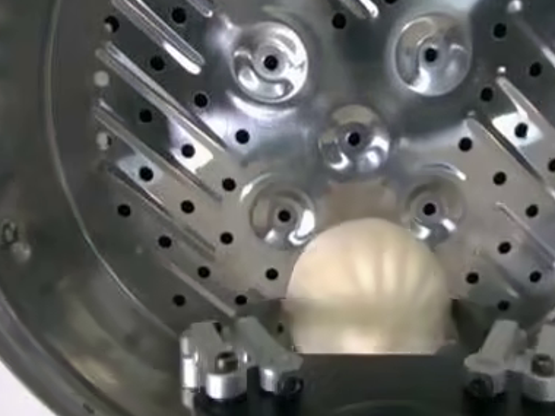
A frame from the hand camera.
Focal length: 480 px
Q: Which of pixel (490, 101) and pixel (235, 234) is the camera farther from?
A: pixel (235, 234)
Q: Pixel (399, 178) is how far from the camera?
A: about 22.6cm
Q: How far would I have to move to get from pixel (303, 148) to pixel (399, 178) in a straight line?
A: about 4.9cm
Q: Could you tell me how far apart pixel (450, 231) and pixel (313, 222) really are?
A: about 6.9cm
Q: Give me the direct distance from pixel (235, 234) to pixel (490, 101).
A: about 13.8cm
